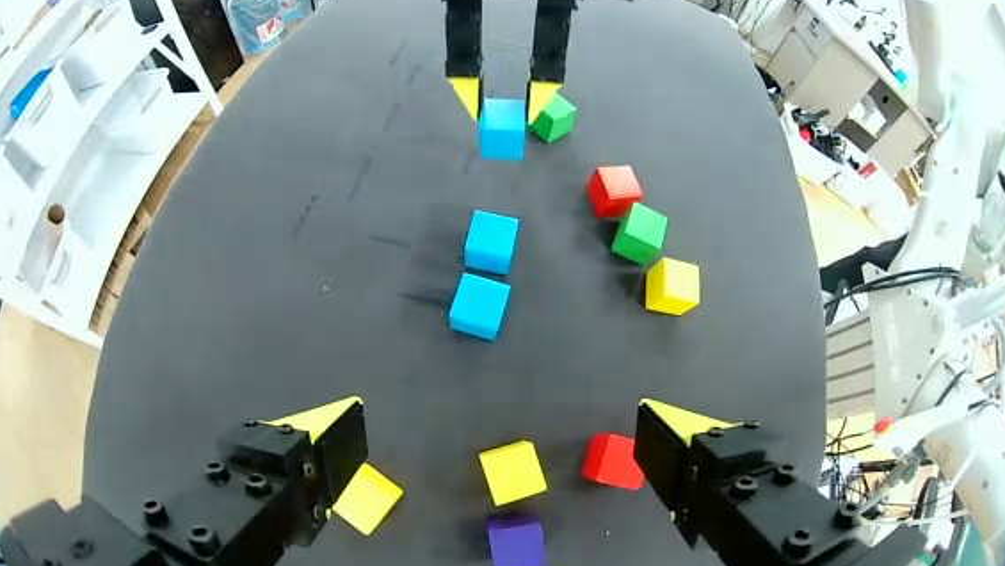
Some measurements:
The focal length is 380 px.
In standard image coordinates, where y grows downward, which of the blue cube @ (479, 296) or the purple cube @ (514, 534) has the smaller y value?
the blue cube
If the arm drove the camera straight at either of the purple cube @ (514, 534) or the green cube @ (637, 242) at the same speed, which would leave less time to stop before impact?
the purple cube
